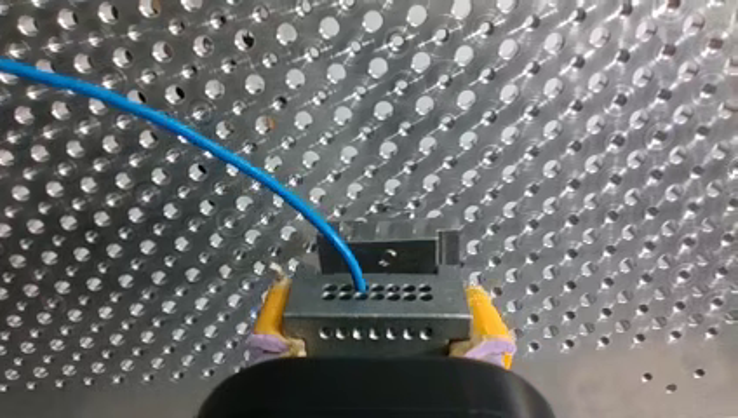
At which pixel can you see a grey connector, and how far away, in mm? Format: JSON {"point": [375, 302], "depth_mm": 118}
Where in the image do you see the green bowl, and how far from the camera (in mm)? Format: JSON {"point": null, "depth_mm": null}
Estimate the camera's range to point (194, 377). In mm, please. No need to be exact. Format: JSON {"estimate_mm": 334}
